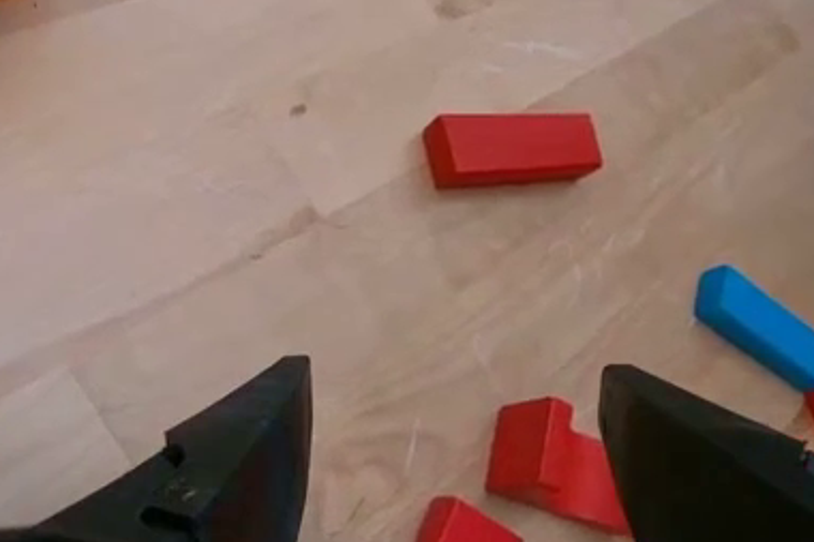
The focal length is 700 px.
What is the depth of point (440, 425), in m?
0.239
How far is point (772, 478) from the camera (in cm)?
6.9
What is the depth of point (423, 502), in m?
0.228
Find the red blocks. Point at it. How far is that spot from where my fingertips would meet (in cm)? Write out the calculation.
Where the fingertips would meet: at (461, 400), depth: about 11.0 cm
Red blocks: at (510, 148), depth: about 26.9 cm
Ahead = object depth - fingertip depth = 26.9 - 11.0 = 15.9 cm
Right of the fingertips: about 3.4 cm
Down from the fingertips: about -6.9 cm
Distance = sqrt(ahead^2 + right^2 + down^2) = sqrt(15.9^2 + 3.4^2 + (-6.9)^2) = 17.7 cm
